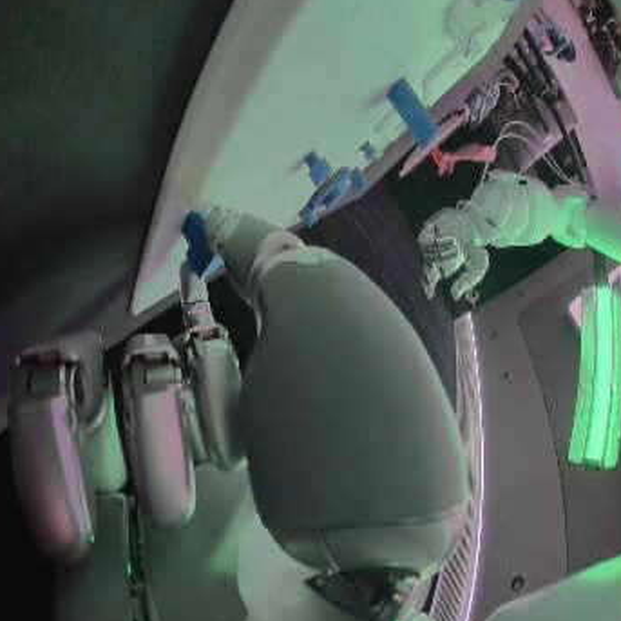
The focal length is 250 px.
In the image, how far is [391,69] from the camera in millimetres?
103

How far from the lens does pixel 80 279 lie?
0.262 feet

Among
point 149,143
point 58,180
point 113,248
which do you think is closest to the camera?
point 58,180

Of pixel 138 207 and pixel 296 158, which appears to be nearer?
pixel 138 207

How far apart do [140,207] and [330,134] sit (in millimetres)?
109

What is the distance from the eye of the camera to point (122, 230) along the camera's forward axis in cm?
8.4

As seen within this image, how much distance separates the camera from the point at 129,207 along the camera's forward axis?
0.08m

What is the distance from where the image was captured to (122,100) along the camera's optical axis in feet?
0.14

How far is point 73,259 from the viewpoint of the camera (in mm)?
68

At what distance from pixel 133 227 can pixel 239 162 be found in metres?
0.06

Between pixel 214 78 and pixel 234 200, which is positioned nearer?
pixel 214 78

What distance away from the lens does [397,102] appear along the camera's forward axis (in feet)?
0.41

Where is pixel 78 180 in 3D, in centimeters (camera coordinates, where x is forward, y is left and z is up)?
(4.8, 7.0, 3.4)

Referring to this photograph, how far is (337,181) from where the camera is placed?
0.27 m

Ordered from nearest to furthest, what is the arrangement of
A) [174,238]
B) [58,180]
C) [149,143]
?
[58,180], [149,143], [174,238]

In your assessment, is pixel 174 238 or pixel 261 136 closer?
pixel 261 136

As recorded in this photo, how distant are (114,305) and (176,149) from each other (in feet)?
0.36

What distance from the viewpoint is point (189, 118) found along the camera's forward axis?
0.212ft

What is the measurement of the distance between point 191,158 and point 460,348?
3055 mm

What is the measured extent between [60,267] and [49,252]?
1.2 cm

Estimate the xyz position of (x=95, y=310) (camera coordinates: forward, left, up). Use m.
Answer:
(0.109, 0.129, 0.000)

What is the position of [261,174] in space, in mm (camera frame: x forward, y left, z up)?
(108, 22, 52)

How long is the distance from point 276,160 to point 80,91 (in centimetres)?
8.4
